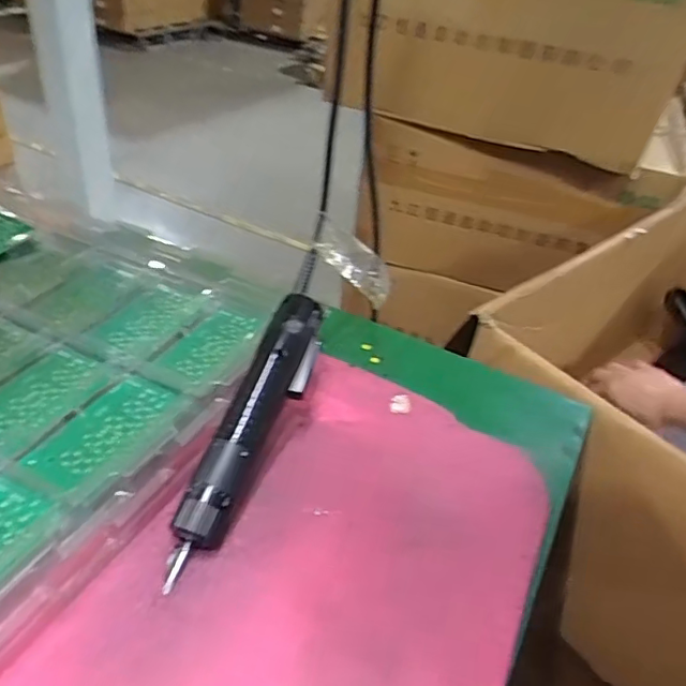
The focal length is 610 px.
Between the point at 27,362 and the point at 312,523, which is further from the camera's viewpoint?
the point at 27,362

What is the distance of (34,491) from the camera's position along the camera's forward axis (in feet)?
1.23

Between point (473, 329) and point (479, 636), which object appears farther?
point (473, 329)

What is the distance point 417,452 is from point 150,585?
213mm

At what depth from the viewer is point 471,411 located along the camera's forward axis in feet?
1.74

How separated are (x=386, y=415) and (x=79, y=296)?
29.3 centimetres

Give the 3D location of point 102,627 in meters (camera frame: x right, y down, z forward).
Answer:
(-0.135, 0.159, 0.341)

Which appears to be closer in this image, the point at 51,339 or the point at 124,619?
the point at 124,619

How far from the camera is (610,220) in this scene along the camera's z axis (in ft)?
3.17

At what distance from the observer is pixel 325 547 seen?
0.40 m

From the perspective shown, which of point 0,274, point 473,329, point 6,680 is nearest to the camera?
point 6,680

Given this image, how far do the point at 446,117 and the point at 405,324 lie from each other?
1.327 ft

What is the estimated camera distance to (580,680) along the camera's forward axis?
25.60 inches

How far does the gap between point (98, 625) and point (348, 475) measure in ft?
0.61

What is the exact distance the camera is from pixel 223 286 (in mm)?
565

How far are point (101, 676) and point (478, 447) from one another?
30.0 cm

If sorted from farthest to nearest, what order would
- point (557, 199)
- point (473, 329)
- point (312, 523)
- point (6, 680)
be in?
point (557, 199) → point (473, 329) → point (312, 523) → point (6, 680)

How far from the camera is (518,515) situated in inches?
17.15

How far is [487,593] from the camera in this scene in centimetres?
38.5

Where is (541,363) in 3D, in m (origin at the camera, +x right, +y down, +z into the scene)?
(0.190, 0.020, 0.581)

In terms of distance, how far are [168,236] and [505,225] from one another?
5.616 ft

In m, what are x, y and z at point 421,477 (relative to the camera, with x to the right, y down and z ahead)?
(0.059, 0.101, 0.457)

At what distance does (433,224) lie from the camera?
1108 millimetres
